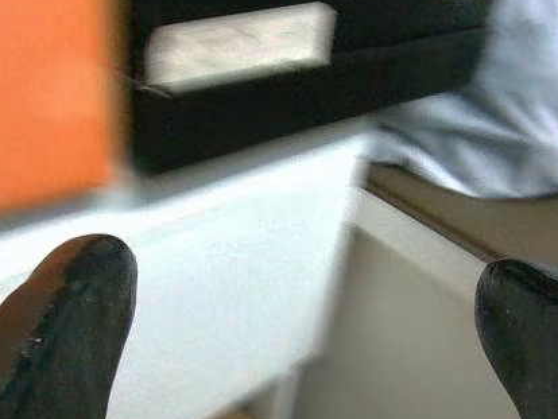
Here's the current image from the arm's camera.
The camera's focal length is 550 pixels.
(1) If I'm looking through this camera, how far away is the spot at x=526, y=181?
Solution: Roughly 35.8 cm
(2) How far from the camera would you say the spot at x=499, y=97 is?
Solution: Roughly 32.4 cm
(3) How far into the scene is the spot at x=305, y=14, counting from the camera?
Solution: Roughly 22.8 cm
